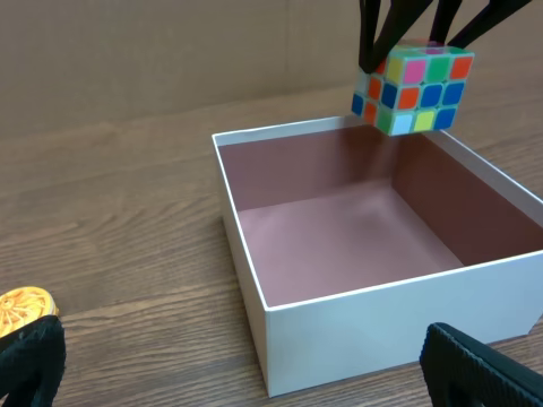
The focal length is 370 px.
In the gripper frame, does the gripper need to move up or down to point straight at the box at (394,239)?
down
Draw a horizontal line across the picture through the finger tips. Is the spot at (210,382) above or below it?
below
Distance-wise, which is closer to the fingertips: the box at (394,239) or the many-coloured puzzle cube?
the many-coloured puzzle cube
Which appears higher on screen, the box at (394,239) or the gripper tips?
the box at (394,239)
